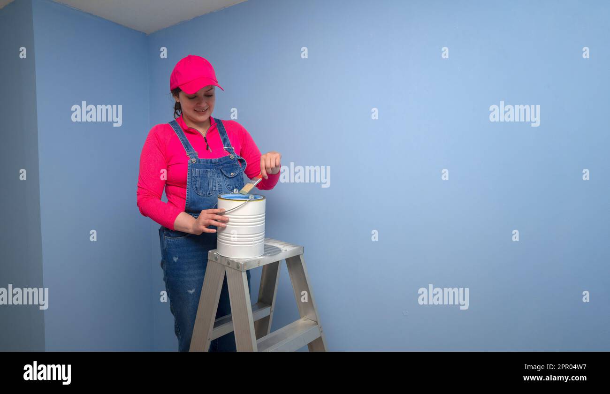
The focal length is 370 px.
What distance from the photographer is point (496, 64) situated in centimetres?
141

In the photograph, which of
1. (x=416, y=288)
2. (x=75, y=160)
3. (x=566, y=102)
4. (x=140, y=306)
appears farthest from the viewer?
(x=140, y=306)

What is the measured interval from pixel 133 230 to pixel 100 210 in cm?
24

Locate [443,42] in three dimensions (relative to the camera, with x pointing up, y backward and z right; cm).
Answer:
(62, -147, 56)

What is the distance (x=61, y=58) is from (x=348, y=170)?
1.52 metres

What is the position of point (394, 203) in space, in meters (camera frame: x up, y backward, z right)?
(-0.03, -1.60, 0.39)

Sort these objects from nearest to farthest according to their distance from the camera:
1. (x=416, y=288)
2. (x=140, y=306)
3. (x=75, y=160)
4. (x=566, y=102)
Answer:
(x=566, y=102) → (x=416, y=288) → (x=75, y=160) → (x=140, y=306)

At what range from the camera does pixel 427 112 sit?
152cm

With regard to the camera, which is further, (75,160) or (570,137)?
(75,160)

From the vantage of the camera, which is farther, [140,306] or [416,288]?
[140,306]

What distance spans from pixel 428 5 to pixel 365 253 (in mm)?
1070

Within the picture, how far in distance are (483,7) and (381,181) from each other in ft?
2.54

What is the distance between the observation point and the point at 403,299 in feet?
5.30

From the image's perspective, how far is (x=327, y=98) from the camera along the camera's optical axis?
170cm

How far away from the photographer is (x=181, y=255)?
1379 mm

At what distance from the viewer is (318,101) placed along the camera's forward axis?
1721 millimetres

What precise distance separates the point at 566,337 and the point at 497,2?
131 centimetres

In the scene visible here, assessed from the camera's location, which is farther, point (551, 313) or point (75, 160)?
point (75, 160)

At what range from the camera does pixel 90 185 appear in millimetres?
1981

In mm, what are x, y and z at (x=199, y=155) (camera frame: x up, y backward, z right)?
(155, -1367, -394)

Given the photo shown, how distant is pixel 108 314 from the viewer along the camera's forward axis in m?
2.08

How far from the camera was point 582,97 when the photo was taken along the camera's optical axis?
133 cm
